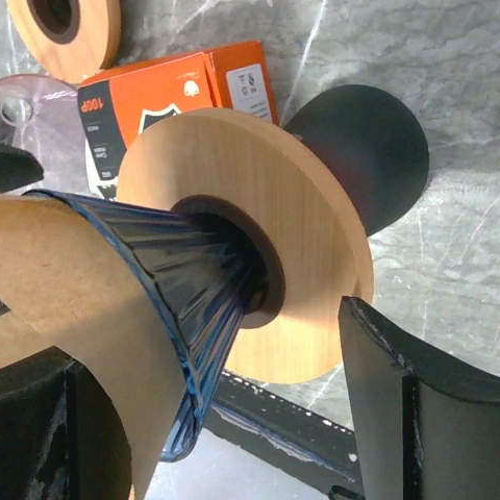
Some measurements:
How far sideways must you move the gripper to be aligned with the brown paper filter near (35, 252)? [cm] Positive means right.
-4.6
